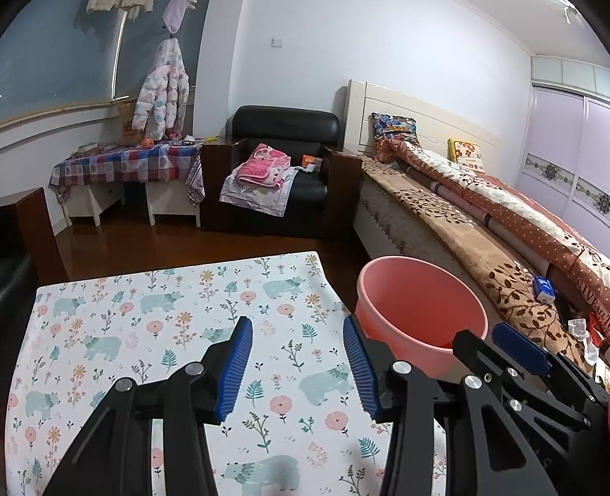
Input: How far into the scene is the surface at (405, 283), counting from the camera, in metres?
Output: It's 0.437 m away.
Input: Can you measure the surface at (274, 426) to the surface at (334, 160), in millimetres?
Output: The distance is about 1303 mm.
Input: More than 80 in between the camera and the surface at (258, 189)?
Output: No.
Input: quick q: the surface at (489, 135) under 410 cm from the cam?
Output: Yes.
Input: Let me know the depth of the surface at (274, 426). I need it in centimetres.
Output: Estimated at 18.8 cm.
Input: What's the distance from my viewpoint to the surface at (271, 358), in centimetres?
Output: Maybe 26.0 cm.
